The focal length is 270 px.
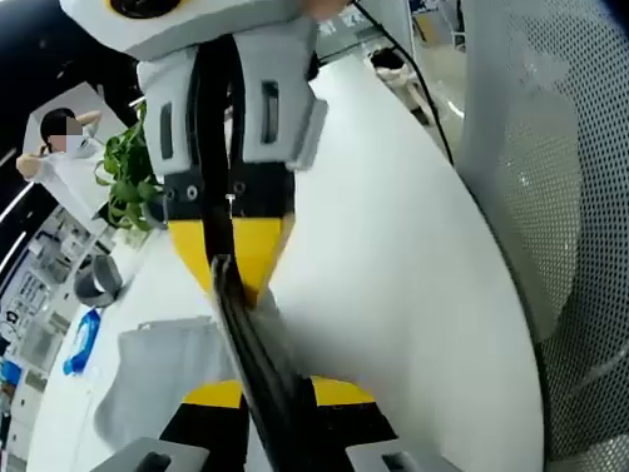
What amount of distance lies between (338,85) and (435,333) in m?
0.79

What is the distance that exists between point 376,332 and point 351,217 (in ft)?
0.42

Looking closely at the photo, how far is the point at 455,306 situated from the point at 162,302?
1.241ft

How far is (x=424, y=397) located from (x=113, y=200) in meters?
0.80

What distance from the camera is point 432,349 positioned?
137 millimetres

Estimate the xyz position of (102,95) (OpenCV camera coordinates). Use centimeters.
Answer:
(-292.3, -213.2, 246.7)

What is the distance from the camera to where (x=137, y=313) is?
36.5cm

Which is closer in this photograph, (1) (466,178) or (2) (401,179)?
(1) (466,178)

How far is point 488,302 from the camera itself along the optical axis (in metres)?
0.14

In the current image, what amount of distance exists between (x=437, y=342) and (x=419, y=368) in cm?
2.0

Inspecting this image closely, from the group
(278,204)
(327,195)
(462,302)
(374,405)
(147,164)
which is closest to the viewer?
(374,405)

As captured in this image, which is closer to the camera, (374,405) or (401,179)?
(374,405)

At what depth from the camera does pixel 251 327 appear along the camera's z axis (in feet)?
0.36

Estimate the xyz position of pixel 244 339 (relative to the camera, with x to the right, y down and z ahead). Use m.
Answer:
(-0.029, 0.044, 0.103)

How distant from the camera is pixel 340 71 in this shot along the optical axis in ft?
3.01

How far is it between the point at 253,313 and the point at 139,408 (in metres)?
0.24

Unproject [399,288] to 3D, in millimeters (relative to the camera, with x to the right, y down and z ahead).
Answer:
(61, 37, 181)

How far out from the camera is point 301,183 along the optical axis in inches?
14.55

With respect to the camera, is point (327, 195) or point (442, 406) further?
point (327, 195)

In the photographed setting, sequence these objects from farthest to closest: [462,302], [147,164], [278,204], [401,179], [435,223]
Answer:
[147,164] → [401,179] → [435,223] → [462,302] → [278,204]

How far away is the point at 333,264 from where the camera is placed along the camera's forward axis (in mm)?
229

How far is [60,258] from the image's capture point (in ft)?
7.21

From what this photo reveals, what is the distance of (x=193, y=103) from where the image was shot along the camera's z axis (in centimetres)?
9.6
